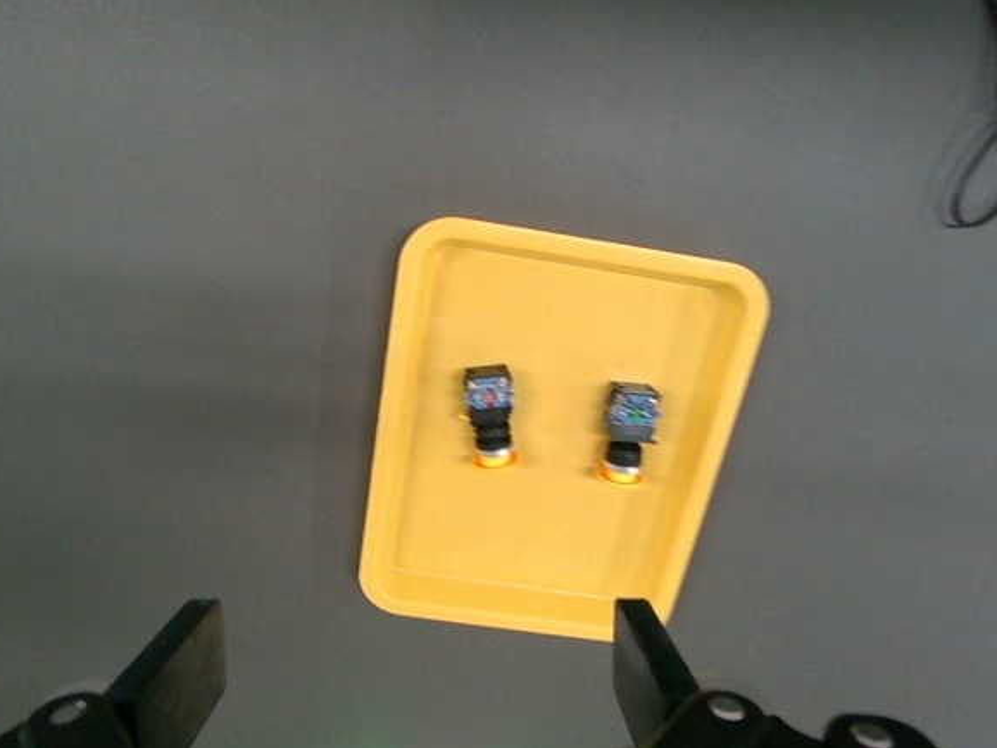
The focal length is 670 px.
The true width of the yellow tray near (532,545) is 268 millimetres.
The camera sees the yellow tray near (532,545) at a depth of 570 millimetres.
